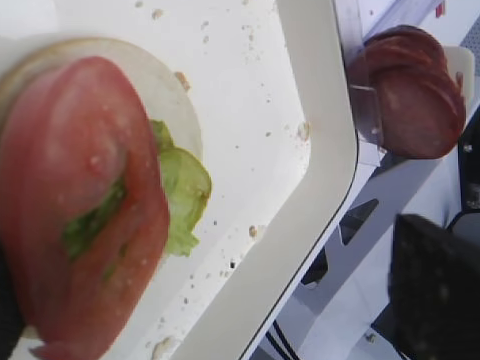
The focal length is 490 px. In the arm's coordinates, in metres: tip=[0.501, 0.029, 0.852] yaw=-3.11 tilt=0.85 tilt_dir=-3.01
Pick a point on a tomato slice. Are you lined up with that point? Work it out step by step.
Tomato slice: pixel (80, 220)
Spot straight below the gripper: (149, 222)
Offset right in the picture ≈ -0.023 m
Offset up in the picture ≈ 0.010 m
Picture right, in the arm's axes = (cos(yaw), sin(yaw)) = (cos(-3.11), sin(-3.11)) = (-1.000, -0.032)
Picture up, in the arm's axes = (-sin(yaw), cos(yaw)) = (0.032, -1.000)
Move = offset right × picture right + offset up × picture up = -0.023 × (-1.000, -0.032) + 0.010 × (0.032, -1.000) = (0.023, -0.009) m
Target = tip + move = (0.501, 0.029) + (0.023, -0.009) = (0.524, 0.020) m
Length of the move = √(0.023² + (-0.009)²) = 0.025 m
Lined up (within 0.02 m)? 0.025 ≥ 0.02, so no
